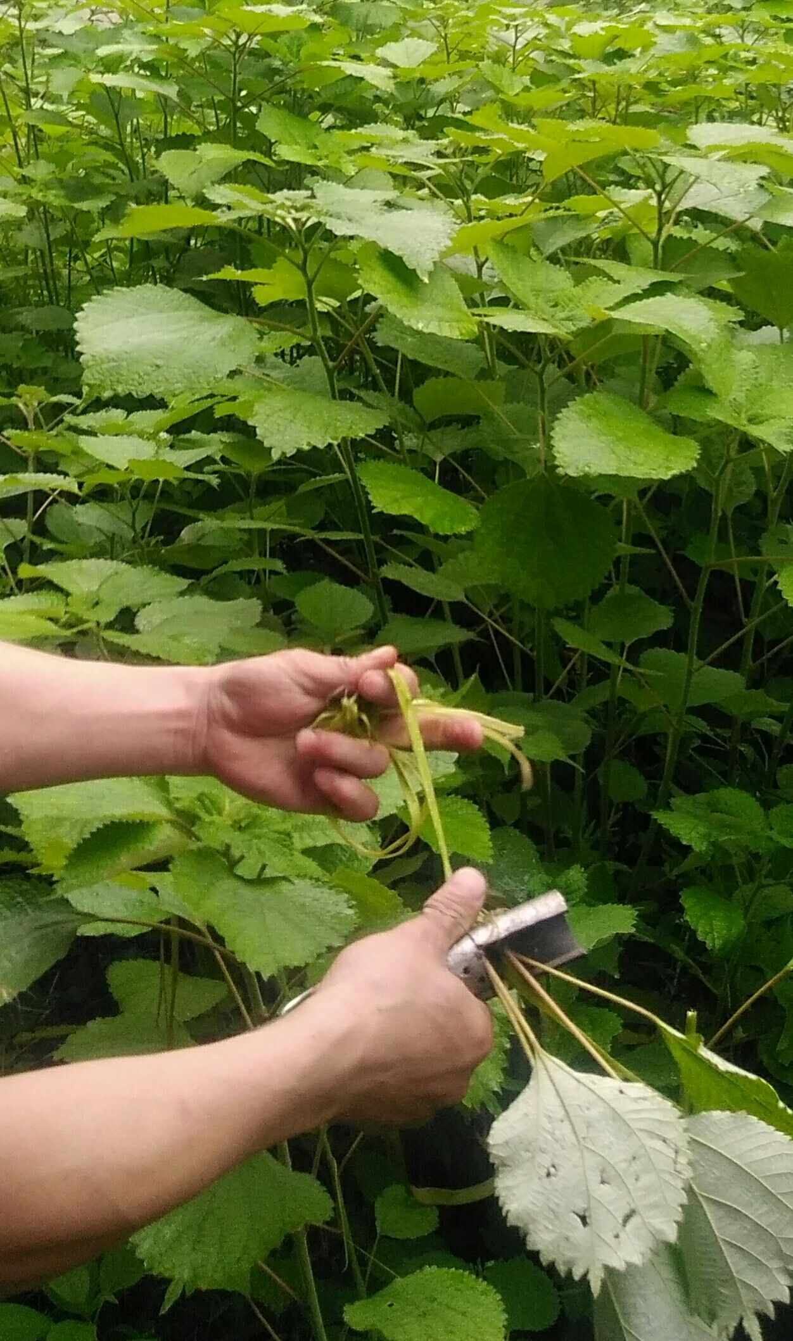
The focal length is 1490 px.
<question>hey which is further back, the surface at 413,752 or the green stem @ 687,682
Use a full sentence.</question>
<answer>Between the surface at 413,752 and the green stem @ 687,682, the object deeper in the scene is the green stem @ 687,682.</answer>
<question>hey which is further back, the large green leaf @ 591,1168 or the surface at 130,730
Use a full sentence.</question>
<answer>Between the large green leaf @ 591,1168 and the surface at 130,730, the object deeper in the scene is the surface at 130,730.</answer>
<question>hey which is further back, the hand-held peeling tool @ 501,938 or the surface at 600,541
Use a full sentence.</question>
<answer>Between the hand-held peeling tool @ 501,938 and the surface at 600,541, the object deeper in the scene is the surface at 600,541.</answer>
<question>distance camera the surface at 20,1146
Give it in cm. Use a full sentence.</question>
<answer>Looking through the camera, the surface at 20,1146 is about 55.2 cm away.</answer>
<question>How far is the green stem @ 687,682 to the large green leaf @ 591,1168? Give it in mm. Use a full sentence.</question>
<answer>distance from the green stem @ 687,682 to the large green leaf @ 591,1168 is roughly 460 mm</answer>
